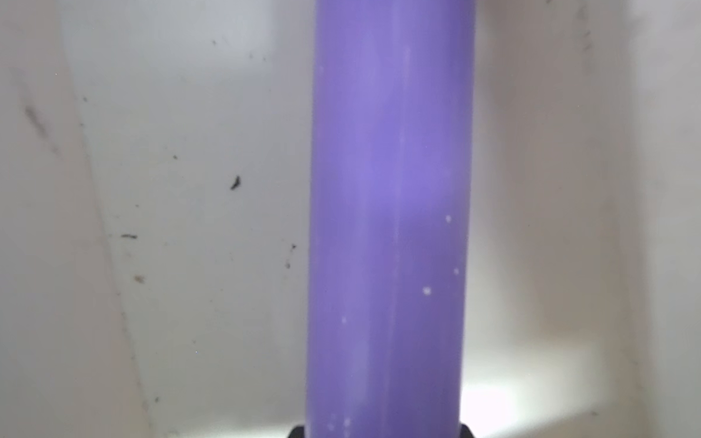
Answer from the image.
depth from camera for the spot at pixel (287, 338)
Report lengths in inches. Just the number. 5.0
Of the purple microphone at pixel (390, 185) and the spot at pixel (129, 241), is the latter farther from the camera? Yes
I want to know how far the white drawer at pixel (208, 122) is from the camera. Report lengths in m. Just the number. 0.118
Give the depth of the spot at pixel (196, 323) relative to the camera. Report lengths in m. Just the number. 0.124
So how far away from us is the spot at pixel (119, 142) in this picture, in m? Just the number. 0.115
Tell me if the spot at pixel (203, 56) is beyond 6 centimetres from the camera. Yes
